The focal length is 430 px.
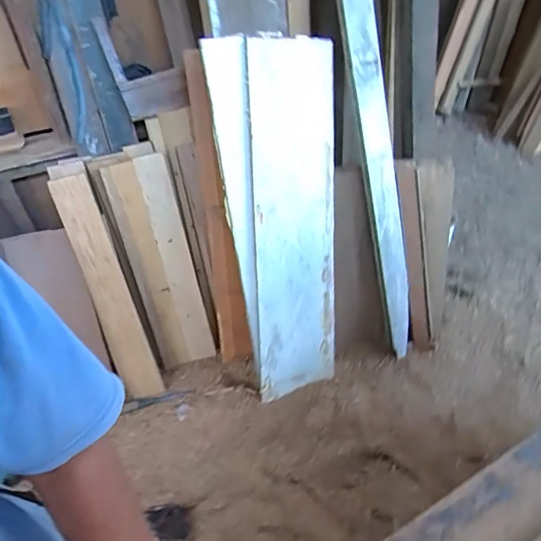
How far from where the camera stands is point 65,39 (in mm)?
1236

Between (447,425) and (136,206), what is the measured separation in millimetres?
1255

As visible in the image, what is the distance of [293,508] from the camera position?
125.8cm

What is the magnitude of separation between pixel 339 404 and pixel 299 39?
1.156 metres

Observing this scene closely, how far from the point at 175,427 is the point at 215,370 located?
26.3 cm

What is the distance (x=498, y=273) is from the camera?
1.988 metres

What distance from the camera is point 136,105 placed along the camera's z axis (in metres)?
1.359

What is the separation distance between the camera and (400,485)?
130.4 cm

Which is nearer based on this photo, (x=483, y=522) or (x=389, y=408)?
(x=483, y=522)

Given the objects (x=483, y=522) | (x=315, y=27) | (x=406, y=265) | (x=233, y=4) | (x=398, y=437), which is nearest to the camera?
(x=483, y=522)

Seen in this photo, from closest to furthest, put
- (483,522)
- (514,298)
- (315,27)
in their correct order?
1. (483,522)
2. (315,27)
3. (514,298)

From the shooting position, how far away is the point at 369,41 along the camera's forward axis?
3.929ft

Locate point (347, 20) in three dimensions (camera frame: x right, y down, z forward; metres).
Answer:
(0.213, -0.692, 1.184)

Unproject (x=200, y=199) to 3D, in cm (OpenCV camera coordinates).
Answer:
(-23.9, -24.3, 146.3)

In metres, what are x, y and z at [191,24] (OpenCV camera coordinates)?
(-0.230, -0.712, 1.240)

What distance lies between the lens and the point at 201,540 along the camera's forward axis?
3.843 feet

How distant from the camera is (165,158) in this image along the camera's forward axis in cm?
139.4

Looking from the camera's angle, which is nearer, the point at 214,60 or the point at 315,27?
the point at 214,60

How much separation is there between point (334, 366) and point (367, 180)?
665 mm

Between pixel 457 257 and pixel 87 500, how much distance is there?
201.6 cm

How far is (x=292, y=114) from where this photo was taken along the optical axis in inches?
48.24

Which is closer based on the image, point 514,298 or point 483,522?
point 483,522

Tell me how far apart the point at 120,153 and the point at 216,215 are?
0.363 m
